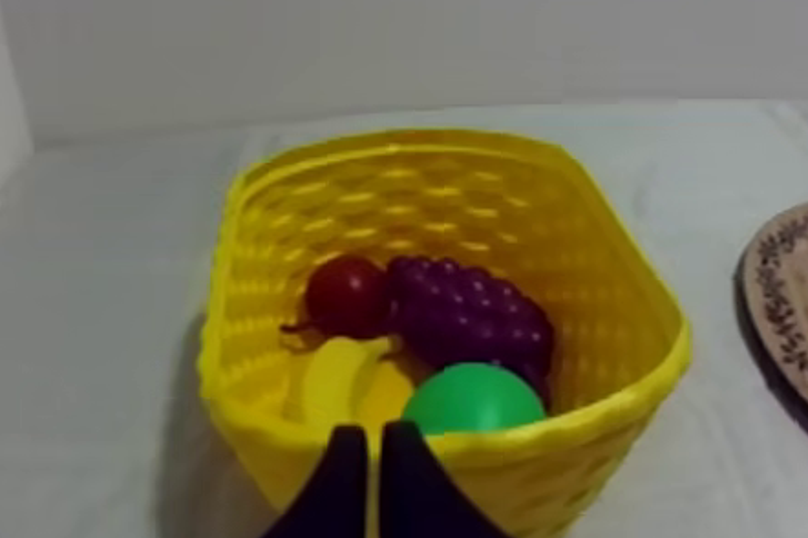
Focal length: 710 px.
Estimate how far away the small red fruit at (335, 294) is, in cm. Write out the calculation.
Actual span ≈ 4.4 cm
Edges: (335, 258), (335, 335)
Span in pixels = 335 - 258 = 77 px
Depth = focal length · actual span / span in pixels = 710 · 4.4 / 77 = 40.6 cm
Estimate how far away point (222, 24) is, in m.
0.653
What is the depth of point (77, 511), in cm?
34.1
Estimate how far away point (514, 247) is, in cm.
40.1
